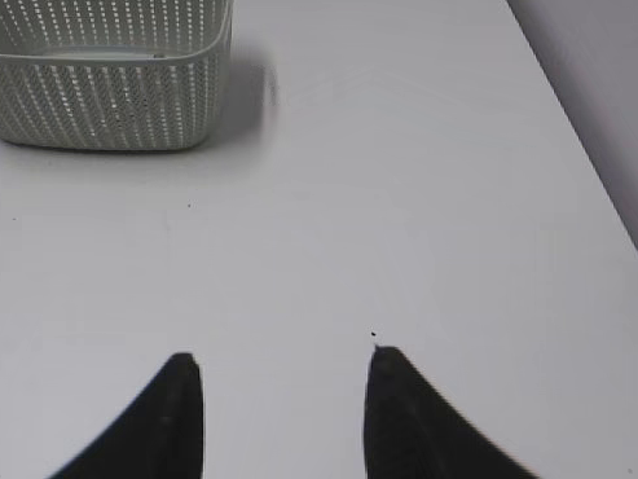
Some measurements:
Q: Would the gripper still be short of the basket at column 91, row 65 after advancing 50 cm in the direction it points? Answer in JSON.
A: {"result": false}
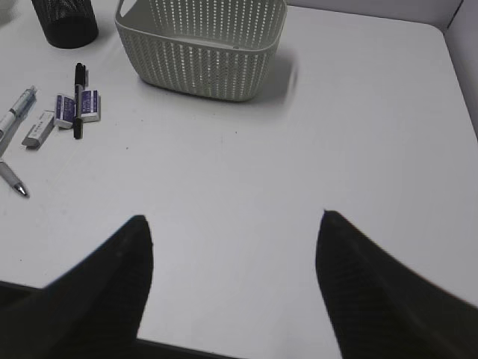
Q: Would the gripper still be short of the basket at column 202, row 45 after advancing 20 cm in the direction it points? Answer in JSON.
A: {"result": true}
